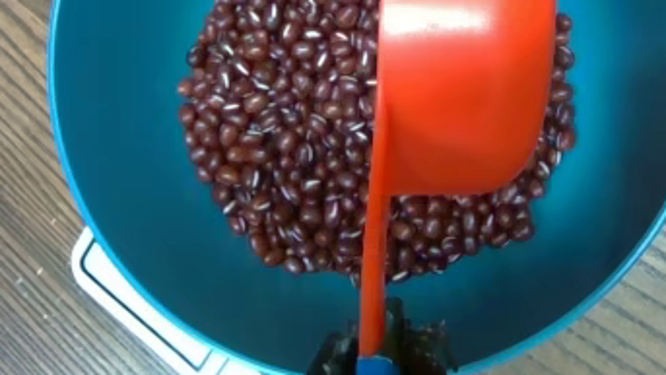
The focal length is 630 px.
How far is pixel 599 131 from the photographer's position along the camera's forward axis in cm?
18.2

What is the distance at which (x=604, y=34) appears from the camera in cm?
18.0

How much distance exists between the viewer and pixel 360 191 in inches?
7.83

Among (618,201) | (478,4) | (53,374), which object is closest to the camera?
(478,4)

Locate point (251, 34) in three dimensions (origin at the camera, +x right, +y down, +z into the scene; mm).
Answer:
(-26, -51, 207)

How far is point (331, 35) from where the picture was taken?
0.662 ft

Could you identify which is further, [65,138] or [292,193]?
[292,193]

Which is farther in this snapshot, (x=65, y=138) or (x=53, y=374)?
(x=53, y=374)

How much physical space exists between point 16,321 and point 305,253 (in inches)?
6.54

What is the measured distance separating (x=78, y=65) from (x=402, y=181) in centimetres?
11.1

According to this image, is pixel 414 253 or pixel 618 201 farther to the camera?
pixel 414 253

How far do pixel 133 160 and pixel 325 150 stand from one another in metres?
0.058

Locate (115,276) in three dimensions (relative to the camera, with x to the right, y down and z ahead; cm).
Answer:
(-8.7, 3.5, 26.7)

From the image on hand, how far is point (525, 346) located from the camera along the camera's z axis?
0.141 meters

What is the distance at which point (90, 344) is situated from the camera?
0.941 feet

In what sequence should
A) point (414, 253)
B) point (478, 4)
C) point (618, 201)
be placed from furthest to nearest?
point (414, 253), point (618, 201), point (478, 4)

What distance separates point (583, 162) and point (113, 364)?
21.2 centimetres

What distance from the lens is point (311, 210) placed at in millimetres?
199

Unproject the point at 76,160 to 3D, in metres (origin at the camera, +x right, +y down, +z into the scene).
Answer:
(-0.067, -0.008, 0.174)

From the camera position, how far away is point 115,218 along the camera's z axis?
0.175m

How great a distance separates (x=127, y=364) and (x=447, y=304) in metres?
0.161

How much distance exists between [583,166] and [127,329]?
20.1cm

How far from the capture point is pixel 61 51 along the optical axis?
0.573ft
